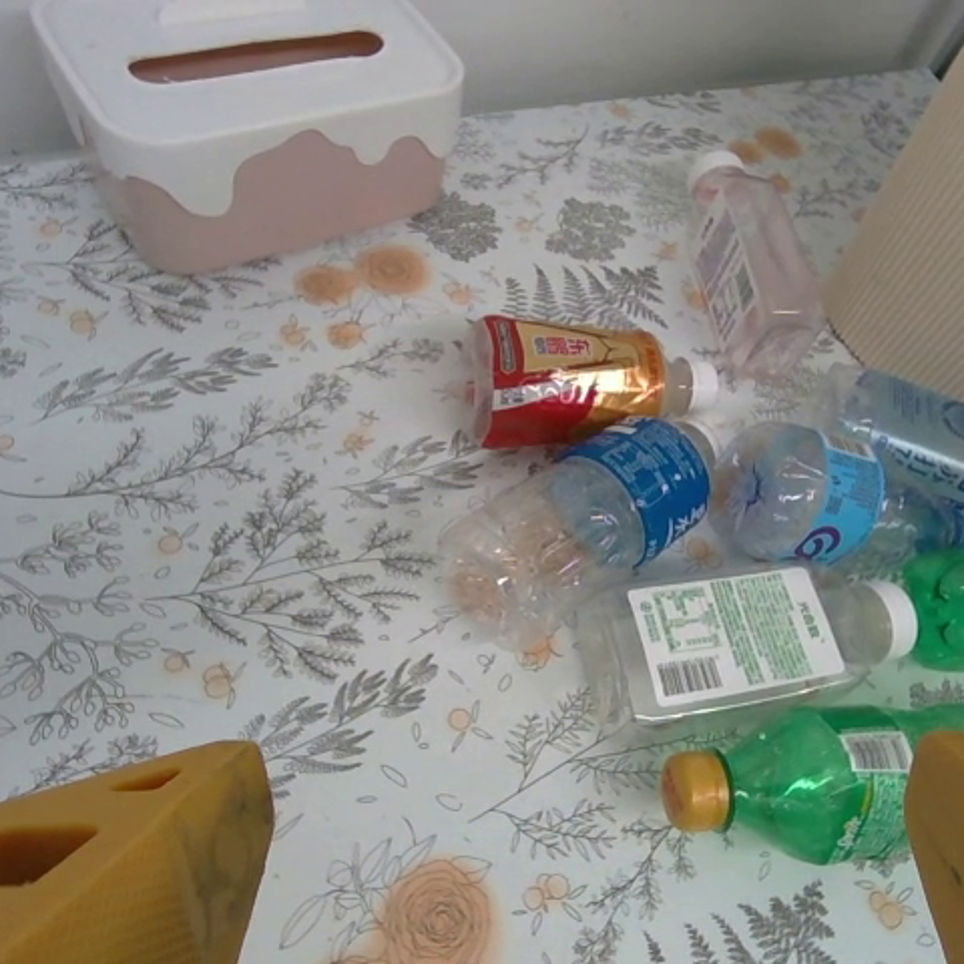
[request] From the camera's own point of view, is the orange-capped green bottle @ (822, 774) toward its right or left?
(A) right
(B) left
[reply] (A) right
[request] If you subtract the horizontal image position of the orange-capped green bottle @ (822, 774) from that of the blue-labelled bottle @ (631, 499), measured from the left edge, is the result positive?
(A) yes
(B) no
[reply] (B) no
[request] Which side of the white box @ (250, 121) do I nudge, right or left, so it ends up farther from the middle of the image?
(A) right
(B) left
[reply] (A) right
